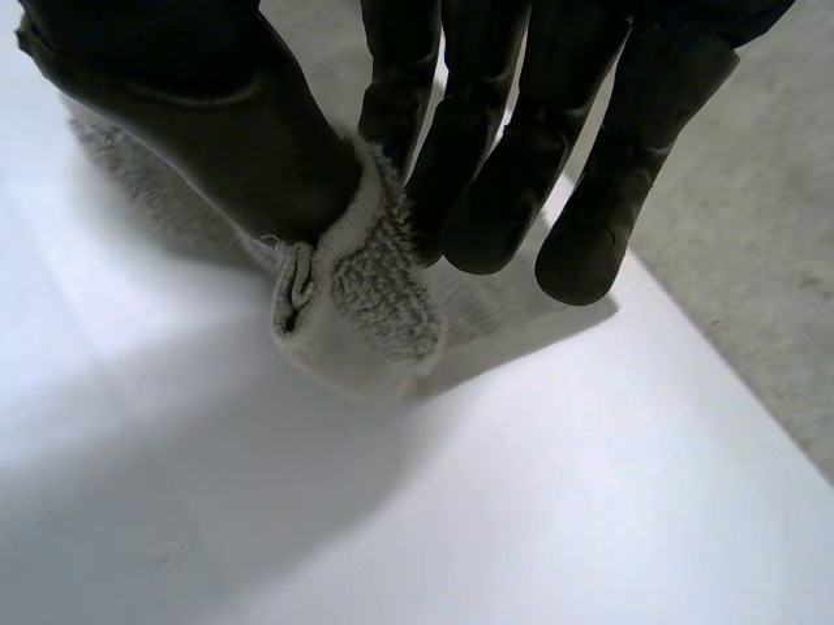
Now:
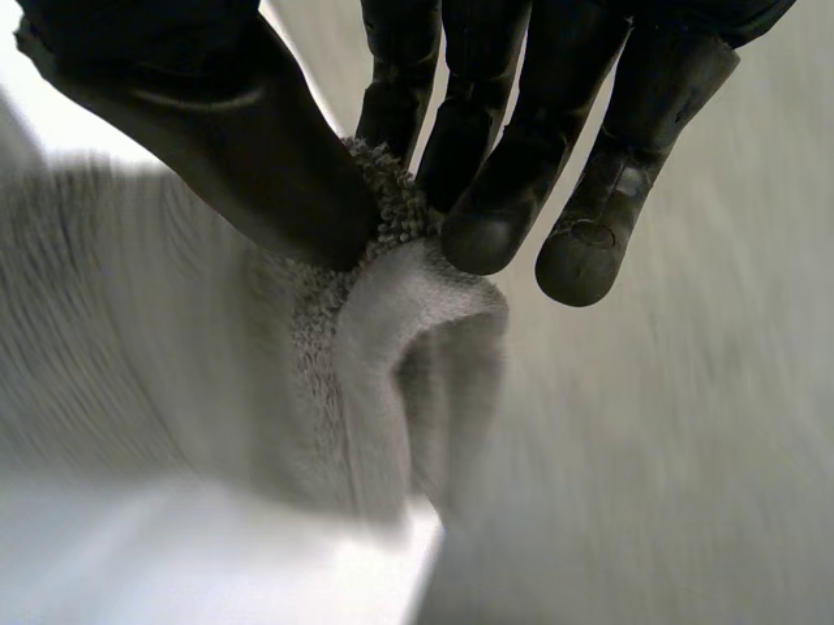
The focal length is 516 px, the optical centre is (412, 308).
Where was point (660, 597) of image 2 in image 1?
out of view
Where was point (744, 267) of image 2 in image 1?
out of view
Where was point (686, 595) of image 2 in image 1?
out of view
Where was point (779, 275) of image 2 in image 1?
out of view
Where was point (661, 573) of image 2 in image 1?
out of view
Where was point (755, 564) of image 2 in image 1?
out of view
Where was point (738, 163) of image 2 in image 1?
out of view
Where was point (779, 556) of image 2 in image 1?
out of view
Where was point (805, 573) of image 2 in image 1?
out of view
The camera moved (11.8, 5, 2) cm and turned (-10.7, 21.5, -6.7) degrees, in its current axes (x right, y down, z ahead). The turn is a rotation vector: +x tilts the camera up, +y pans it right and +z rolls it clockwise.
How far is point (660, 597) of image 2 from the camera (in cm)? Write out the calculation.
Same point in image 1: out of view, so can't triangulate
Estimated depth ≈ 66.2 cm
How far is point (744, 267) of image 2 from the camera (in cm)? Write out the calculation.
Same point in image 1: out of view, so can't triangulate
Estimated depth ≈ 50.6 cm
